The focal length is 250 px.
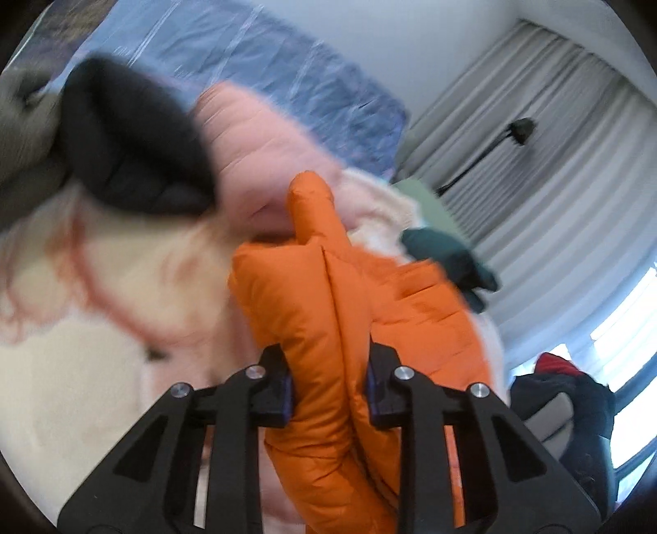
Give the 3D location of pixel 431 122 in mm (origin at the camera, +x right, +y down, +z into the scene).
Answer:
(671, -914, 1385)

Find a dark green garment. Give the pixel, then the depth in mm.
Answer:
(448, 255), 592 mm

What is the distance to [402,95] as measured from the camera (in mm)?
1231

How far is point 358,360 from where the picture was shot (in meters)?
0.090

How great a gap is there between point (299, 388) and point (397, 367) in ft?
0.119

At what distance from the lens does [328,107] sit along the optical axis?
36.50 inches

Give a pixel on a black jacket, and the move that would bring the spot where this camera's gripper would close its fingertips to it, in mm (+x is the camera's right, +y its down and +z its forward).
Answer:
(132, 156), offset (-174, -127, 26)

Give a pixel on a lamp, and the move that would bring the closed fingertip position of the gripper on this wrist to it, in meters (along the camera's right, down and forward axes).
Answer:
(522,127), offset (0.913, -0.669, 0.676)

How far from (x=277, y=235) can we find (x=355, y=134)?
964mm

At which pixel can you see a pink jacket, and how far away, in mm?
(263, 156), 249 mm

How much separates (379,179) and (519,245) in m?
0.804

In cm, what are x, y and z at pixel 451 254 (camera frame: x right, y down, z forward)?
(30.6, -1.9, 58.8)

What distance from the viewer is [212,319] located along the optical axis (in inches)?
7.70

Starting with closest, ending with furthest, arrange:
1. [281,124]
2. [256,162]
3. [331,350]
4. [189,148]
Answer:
[331,350] → [189,148] → [256,162] → [281,124]

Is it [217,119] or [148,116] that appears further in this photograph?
[217,119]

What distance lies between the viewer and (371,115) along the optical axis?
1.066 m

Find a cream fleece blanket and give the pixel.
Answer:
(82, 370)

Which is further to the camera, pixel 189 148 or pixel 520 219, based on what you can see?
pixel 520 219

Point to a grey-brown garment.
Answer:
(21, 136)

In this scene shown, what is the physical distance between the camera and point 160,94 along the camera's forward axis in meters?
0.140

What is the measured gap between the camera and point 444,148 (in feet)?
4.330

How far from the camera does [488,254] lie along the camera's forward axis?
1.136 meters

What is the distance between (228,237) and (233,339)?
11.5cm
